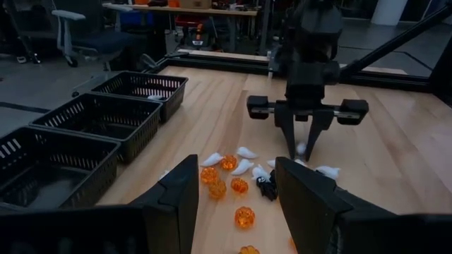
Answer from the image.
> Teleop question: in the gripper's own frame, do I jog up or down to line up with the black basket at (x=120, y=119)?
down
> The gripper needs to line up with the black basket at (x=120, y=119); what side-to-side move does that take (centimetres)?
left 20.4 centimetres
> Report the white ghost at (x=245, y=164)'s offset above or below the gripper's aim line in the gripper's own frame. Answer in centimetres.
down 10.0 centimetres
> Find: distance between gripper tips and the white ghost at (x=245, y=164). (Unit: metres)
0.212 metres
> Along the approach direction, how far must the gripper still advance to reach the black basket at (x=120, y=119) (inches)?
11.6 inches
